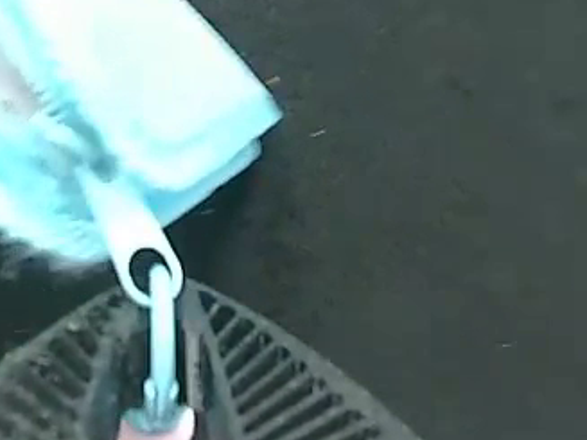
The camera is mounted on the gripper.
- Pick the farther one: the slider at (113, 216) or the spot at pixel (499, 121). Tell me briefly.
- The spot at pixel (499, 121).
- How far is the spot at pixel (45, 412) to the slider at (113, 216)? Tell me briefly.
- Straight line: 5.3 centimeters.
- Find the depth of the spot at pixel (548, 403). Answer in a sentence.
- I'd estimate 31.8 centimeters.
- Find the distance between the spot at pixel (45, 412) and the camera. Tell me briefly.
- Maybe 9.6 centimeters.
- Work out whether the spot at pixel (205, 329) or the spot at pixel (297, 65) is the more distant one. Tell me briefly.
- the spot at pixel (297, 65)
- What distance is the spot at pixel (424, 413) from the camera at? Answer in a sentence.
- It's roughly 29.4 centimeters from the lens.
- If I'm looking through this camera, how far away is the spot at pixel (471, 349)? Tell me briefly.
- Looks like 31.2 centimeters.
